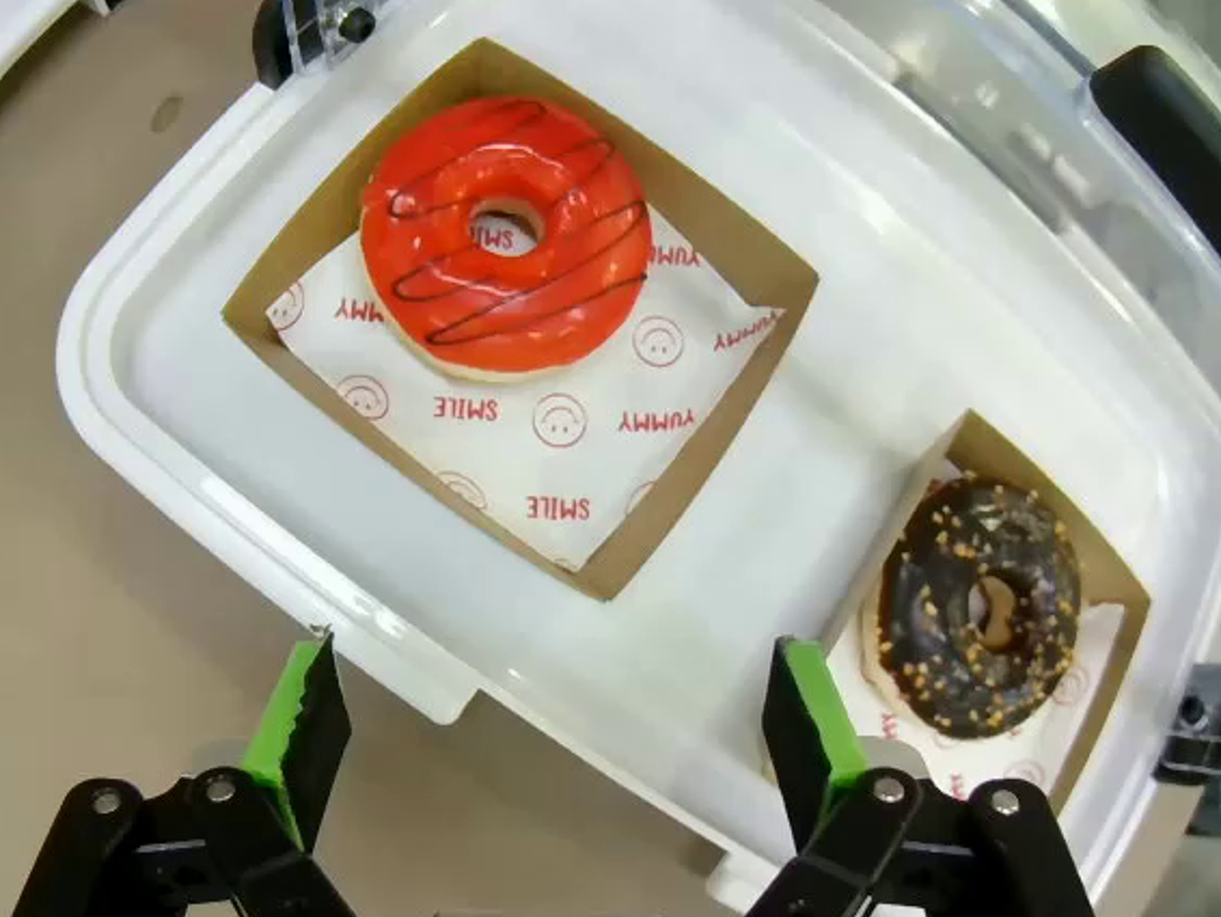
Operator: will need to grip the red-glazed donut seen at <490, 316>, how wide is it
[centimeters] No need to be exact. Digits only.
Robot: 9
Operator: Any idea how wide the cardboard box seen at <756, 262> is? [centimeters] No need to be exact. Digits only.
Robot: 15
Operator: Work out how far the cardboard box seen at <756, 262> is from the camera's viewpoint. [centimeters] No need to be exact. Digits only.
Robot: 25
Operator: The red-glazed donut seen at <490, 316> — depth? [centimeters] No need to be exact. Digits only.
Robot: 23
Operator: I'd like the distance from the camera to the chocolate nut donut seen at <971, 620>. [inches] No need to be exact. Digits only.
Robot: 10
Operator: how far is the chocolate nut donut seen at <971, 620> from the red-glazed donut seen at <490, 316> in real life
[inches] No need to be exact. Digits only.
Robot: 8
